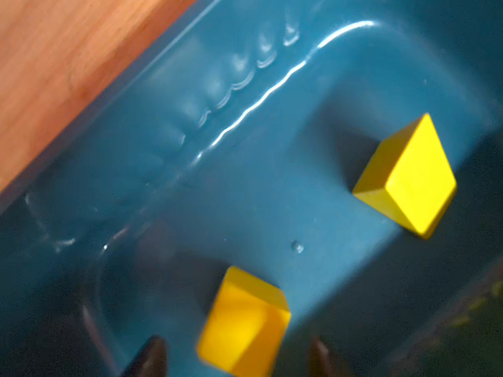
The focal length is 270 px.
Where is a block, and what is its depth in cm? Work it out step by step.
Location: (243, 332)
Endpoints: (209, 312), (281, 341)
Apparent size = sqrt((281 - 209)^2 + (341 - 312)^2) = 78 px
Physical size: about 3.0 cm
Distance from the camera = focal length * physical size / apparent size = 270 * 3.0 / 78 = 10.4 cm
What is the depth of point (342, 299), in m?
0.13
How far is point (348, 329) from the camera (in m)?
0.13
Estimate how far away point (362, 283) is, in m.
0.13
